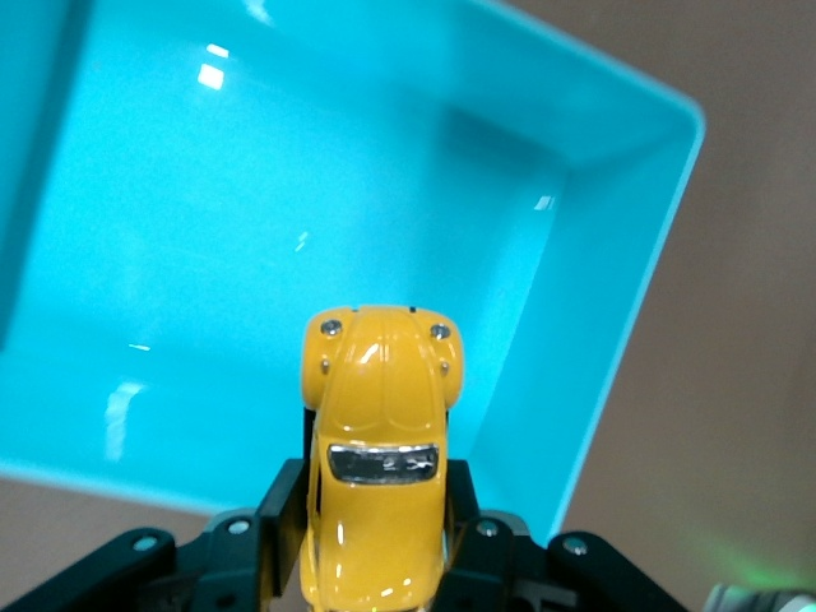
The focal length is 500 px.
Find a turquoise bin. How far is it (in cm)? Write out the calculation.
Position in the image: (599, 319)
Edge pixels: (32, 224), (646, 285)
Span in the image = √((646 − 32)² + (285 − 224)²) = 617 px
Physical span ≈ 32.2 cm
Distance = focal length × physical span / span in the image = 500 × 32.2 / 617 = 26.1 cm
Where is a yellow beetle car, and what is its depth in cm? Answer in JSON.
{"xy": [379, 448], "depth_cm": 13.3}
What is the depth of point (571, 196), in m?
0.319
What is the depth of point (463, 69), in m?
0.259
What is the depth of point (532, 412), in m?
0.287
